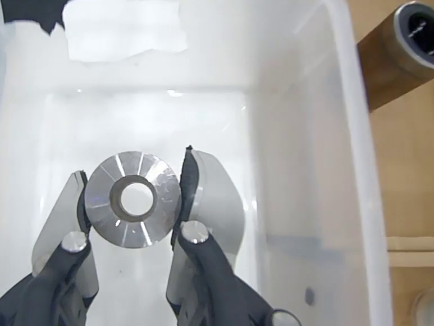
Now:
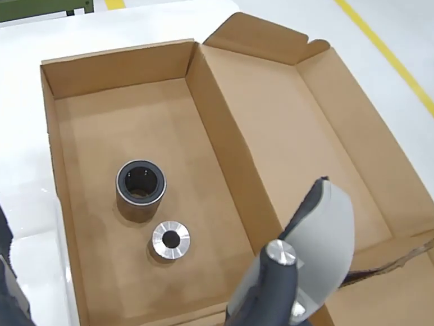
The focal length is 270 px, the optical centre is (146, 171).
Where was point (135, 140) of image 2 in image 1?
[355, 3]
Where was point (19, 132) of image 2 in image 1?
out of view
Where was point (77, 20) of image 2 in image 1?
out of view
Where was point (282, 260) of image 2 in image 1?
moved
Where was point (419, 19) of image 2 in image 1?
out of view
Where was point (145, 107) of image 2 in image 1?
out of view
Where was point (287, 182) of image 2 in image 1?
out of view
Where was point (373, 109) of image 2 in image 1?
out of view
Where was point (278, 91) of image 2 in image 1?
out of view
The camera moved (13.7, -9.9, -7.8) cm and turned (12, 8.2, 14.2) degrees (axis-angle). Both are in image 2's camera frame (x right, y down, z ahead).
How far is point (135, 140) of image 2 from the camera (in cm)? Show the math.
Match in image 1: (355, 3)
Lens distortion: too large to triangulate
Depth by eye ≈ 36.8 cm
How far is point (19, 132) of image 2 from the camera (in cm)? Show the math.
Match in image 1: out of view, so can't triangulate
Depth by eye ≈ 36.9 cm
